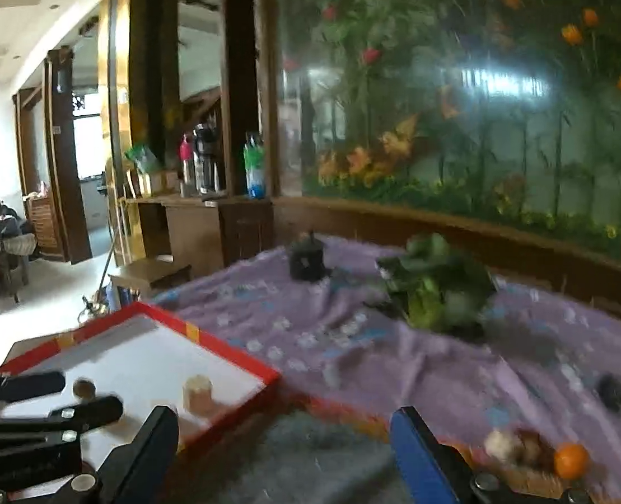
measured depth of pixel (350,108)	138 cm
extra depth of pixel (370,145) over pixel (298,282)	80 cm
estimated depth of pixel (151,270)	147 cm
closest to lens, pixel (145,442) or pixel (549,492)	pixel (145,442)
